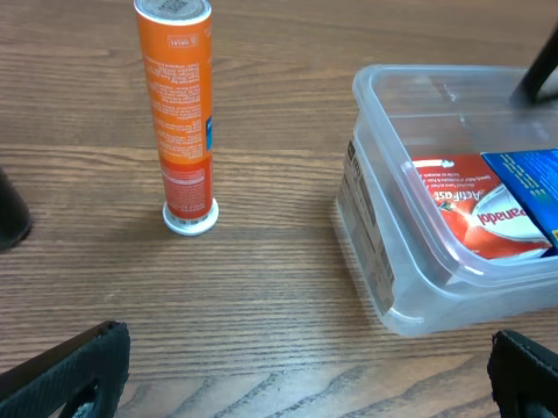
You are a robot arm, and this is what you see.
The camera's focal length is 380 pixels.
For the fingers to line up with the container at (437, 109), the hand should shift 9 centimetres right.
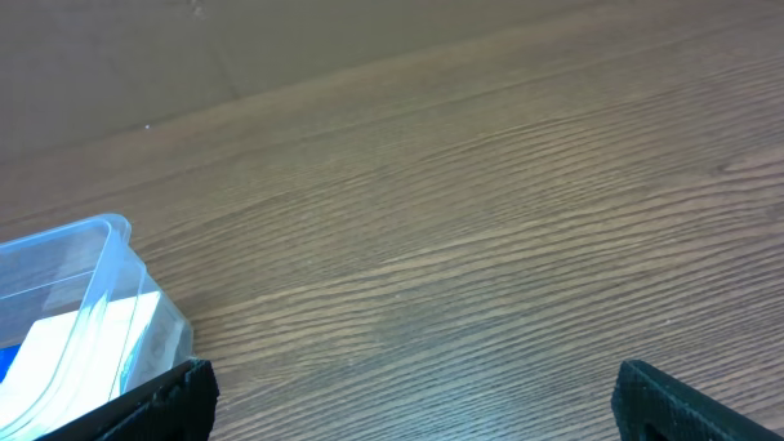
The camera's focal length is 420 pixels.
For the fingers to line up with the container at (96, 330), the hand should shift 17 centimetres left.
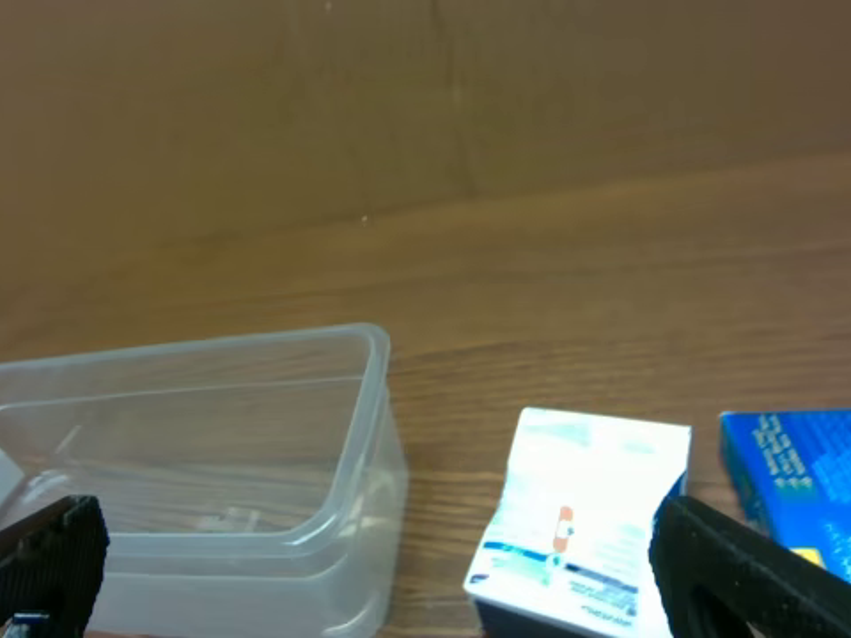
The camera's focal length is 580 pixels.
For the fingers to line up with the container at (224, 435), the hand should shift 10 centimetres left.
